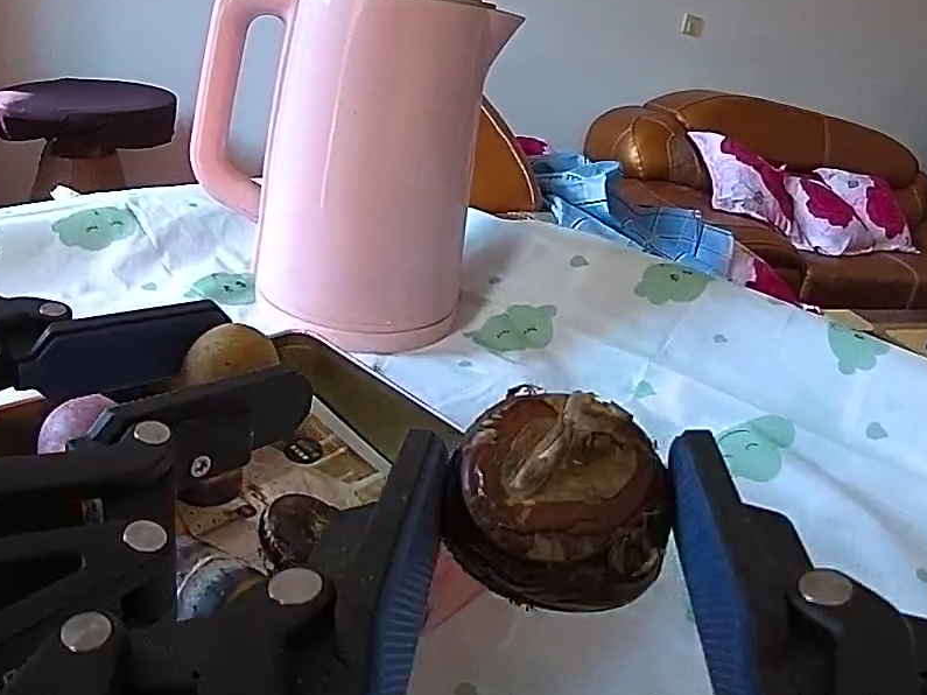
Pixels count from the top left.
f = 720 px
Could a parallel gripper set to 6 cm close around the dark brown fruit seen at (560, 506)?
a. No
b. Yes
b

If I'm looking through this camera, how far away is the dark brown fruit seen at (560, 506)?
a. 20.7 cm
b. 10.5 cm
b

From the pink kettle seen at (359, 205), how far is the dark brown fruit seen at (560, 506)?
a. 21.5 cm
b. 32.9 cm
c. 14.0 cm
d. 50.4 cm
b

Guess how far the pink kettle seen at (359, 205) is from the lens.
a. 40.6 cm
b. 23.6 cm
a

